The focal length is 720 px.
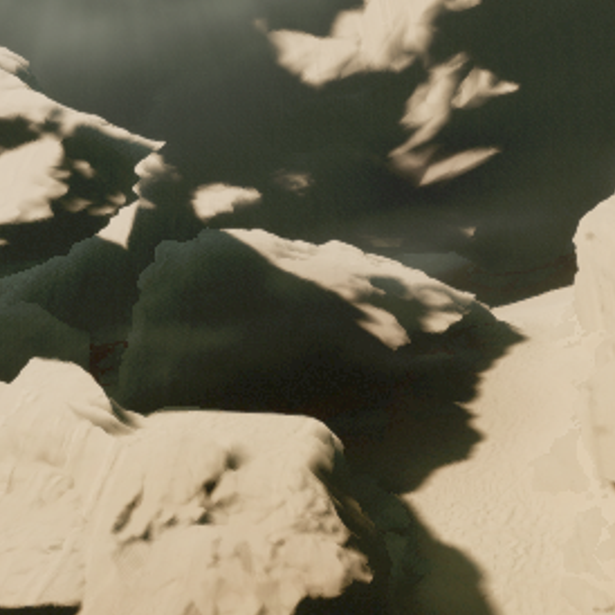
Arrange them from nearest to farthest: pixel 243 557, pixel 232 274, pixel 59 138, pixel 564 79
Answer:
pixel 243 557 < pixel 59 138 < pixel 232 274 < pixel 564 79

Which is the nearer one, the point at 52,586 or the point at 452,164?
the point at 52,586

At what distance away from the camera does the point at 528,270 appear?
71751 millimetres

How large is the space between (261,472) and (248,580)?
11.9 feet

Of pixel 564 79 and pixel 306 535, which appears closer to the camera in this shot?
pixel 306 535

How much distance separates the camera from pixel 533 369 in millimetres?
39781

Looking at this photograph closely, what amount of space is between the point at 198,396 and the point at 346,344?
8817 mm

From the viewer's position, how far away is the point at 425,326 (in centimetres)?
4127

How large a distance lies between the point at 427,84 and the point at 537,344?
35.3 m

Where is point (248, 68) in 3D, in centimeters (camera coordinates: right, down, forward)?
(-642, -2570, 7465)

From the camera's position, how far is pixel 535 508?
90.0ft

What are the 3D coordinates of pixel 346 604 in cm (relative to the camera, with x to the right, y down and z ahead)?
(91, 722, 1837)

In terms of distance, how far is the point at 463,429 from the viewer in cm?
3460

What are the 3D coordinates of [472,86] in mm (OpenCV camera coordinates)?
(15364, -20954, 67066)

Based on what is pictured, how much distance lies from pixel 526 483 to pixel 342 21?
57776mm

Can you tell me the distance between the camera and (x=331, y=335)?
37.3 m

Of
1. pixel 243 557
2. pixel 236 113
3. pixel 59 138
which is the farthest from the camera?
pixel 236 113

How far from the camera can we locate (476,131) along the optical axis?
227 feet

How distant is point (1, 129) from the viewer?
35146 millimetres

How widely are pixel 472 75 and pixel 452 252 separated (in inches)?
760

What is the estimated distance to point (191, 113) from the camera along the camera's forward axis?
2826 inches

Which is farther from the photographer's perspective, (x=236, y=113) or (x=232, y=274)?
(x=236, y=113)

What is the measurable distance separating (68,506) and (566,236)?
60102mm
